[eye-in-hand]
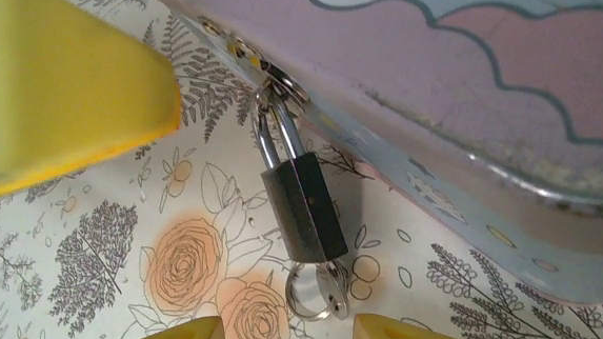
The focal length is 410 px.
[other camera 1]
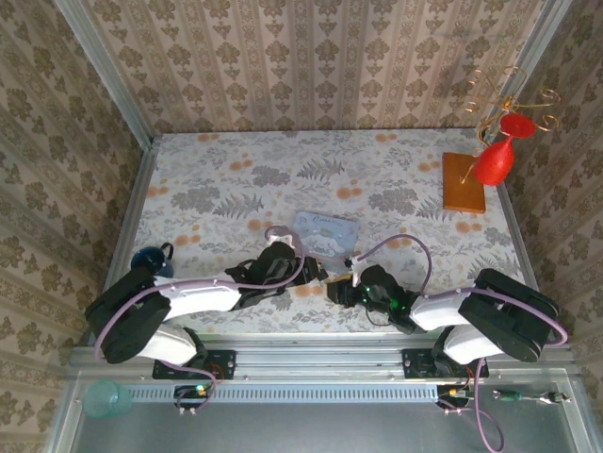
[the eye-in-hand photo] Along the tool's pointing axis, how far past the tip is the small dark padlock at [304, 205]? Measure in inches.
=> ~1.1 in
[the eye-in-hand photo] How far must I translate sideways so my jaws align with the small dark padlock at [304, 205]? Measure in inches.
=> right: 0.2 in
